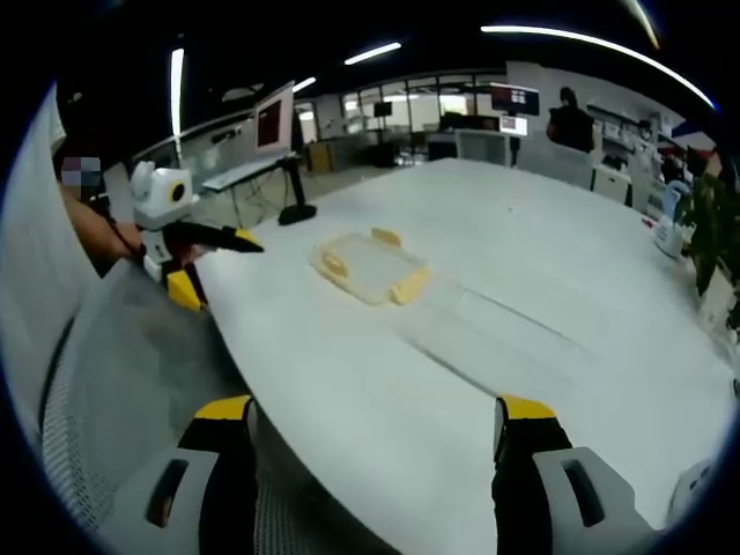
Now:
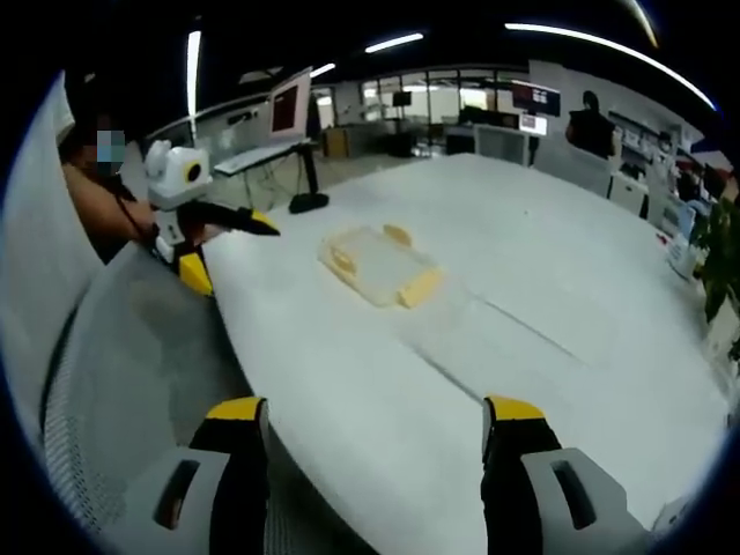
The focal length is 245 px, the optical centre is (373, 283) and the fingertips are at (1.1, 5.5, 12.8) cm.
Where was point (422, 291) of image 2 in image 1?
[414, 288]
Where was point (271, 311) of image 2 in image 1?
[263, 320]
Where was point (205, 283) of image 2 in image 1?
[193, 299]
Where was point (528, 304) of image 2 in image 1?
[519, 294]
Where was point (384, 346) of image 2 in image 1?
[380, 342]
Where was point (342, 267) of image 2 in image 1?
[334, 271]
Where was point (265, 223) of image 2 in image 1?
[249, 241]
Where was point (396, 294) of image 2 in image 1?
[388, 292]
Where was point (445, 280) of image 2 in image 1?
[436, 277]
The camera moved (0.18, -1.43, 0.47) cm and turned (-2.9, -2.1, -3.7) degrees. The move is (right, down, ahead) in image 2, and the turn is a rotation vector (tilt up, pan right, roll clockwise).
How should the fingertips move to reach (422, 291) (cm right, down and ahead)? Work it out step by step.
In image 1: (414, 288)
Lens distortion: small
Corrected for the turn = (414, 288) rotated by (2.9, 2.1, 3.7) degrees = (423, 279)
Parallax in y = 279 - 291 = -12 px
Pixels from centre = 279 - 283 = -4 px
Depth = (focal length · move down - pixels from centre · move ahead) / parallax = (245 · (-1.43) - (-4) · 0.47) / (-12) = (-350.35 - (-1.88)) / (-12) = -348.47 / (-12) = 29.0 cm
Right of the camera = (x - centre x) · depth / focal length = (422 - 373) · 29.0 / 245 = 5.8 cm
Down from the camera = (y - centre y) · depth / focal length = (291 - 283) · 29.0 / 245 = 0.9 cm
Offset = (right, down, depth) - fingertips = (5.8, 0.9, 29.0) - (1.1, 5.5, 12.8) = (4.7, -4.6, 16.2) cm
Between the fingers? no
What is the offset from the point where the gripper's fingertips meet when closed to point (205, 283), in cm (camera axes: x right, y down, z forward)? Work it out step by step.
In image 1: (193, 299)
Lens distortion: too large to triangulate
Depth by eye ≈ 19.4 cm
Right of the camera ≈ -16.0 cm
Down from the camera ≈ 0.0 cm
Offset = (right, down, depth) - fingertips = (-16.0, 0.0, 19.4) - (1.1, 5.5, 12.8) = (-17.1, -5.5, 6.6) cm
Between the fingers? no
